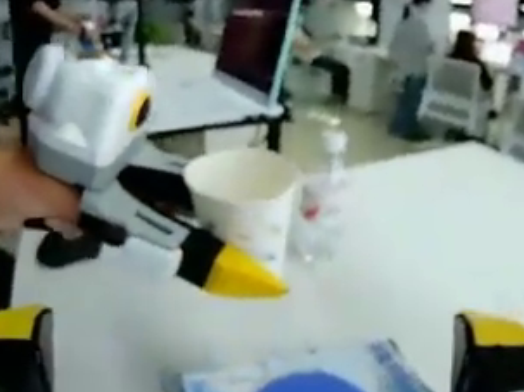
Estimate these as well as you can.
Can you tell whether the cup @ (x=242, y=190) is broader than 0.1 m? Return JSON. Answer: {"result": false}
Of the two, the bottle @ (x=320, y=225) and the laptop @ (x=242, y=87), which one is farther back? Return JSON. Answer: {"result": "laptop"}
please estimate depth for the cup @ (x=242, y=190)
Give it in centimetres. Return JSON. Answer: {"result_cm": 23.6}
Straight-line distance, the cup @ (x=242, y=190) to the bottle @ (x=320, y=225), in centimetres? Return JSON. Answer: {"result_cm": 24.1}
